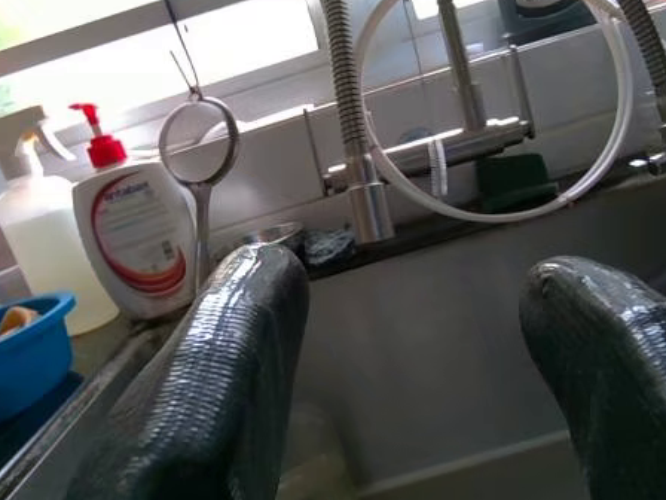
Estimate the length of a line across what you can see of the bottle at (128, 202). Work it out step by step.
Physical size ~ 16.0 cm
Endpoints: (106, 135), (165, 313)
Apparent size = sqrt((165 - 106)**2 + (313 - 135)**2) = 188 px
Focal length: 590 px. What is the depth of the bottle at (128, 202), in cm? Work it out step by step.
Depth = focal length * physical size / apparent size = 590 * 16.0 / 188 = 50.2 cm
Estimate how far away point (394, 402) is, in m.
0.548
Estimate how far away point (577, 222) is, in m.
0.516
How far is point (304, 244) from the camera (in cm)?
53.4
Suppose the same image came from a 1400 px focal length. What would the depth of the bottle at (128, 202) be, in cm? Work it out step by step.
Depth = focal length * physical size / apparent size = 1400 * 16.0 / 188 = 119.1 cm
